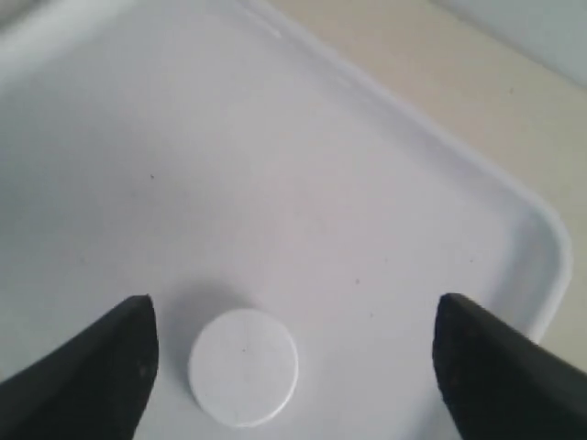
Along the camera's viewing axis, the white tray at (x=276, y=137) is 23.9 centimetres out.
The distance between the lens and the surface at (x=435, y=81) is 27.6 centimetres.
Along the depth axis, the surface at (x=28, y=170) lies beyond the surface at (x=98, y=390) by 11.9 centimetres.
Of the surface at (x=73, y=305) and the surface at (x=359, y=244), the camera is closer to the surface at (x=73, y=305).
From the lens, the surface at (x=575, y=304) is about 22.4 centimetres away.
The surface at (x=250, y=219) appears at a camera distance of 21.9 centimetres.
